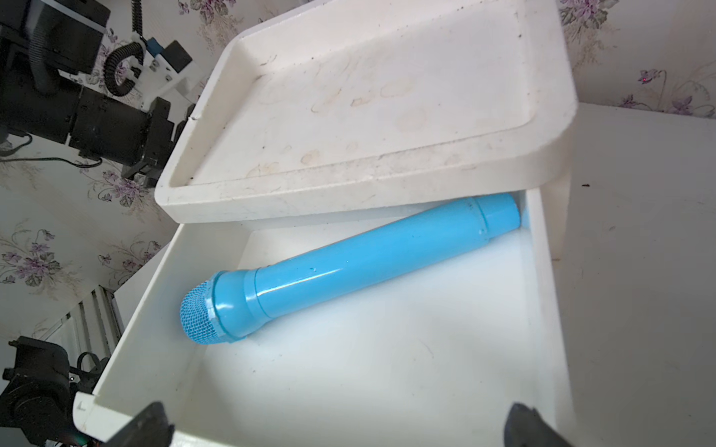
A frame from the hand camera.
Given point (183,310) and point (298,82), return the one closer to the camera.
Point (183,310)

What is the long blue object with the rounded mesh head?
It is a toy-like blue microphone.

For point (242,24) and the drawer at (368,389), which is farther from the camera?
Point (242,24)

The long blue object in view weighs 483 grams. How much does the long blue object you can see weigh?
483 grams

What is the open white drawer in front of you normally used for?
It is normally used for storing small items.

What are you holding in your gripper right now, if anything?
I am not holding anything in my gripper.

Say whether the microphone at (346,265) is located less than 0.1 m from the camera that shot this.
No

